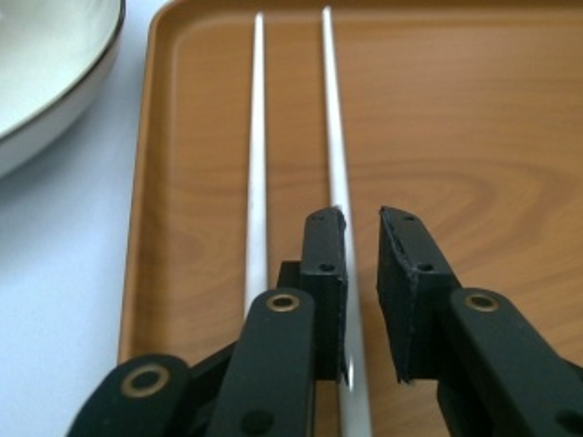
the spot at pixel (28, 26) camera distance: 17.3 centimetres
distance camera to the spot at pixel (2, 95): 15.2 centimetres
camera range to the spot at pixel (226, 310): 11.3 centimetres
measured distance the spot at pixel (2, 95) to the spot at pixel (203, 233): 9.6 centimetres
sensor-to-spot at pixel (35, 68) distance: 16.1 centimetres
